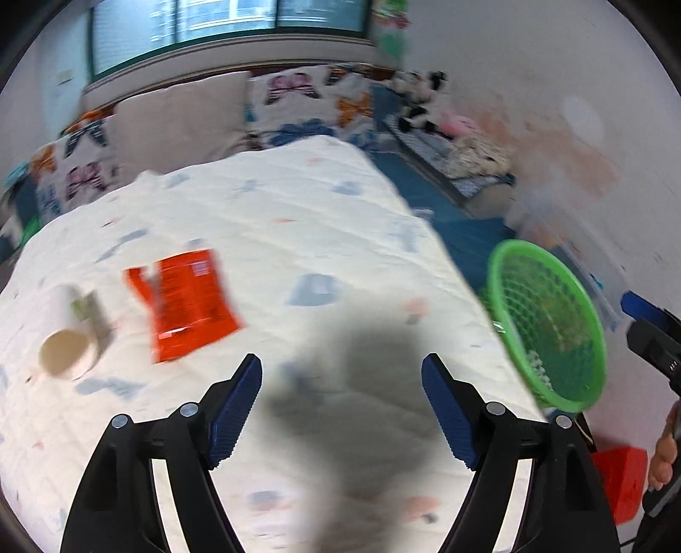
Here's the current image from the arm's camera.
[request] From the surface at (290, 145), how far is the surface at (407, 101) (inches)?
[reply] About 38.6 inches
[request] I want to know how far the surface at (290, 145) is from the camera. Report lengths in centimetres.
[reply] About 44.3 centimetres
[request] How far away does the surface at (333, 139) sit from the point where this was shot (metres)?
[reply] About 0.463 metres
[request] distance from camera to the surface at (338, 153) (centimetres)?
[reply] About 43.4 centimetres
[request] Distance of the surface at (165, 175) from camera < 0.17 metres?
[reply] Nope
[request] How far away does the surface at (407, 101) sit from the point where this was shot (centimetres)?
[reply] About 102.6 centimetres
